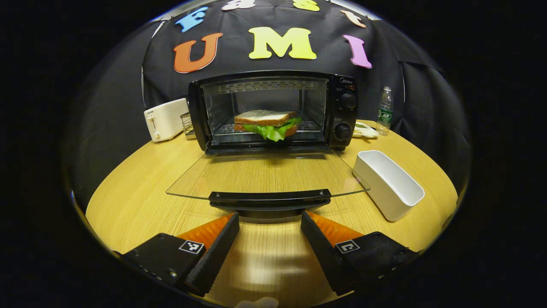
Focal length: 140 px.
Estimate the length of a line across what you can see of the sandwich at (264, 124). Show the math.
Actual size ≈ 12.6 cm
Edges: (234, 123), (297, 127)
Apparent size = √((297 − 234)² + (127 − 123)²) = 63 px
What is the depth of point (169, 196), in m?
0.19
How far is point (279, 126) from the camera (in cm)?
23.0
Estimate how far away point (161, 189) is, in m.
0.20
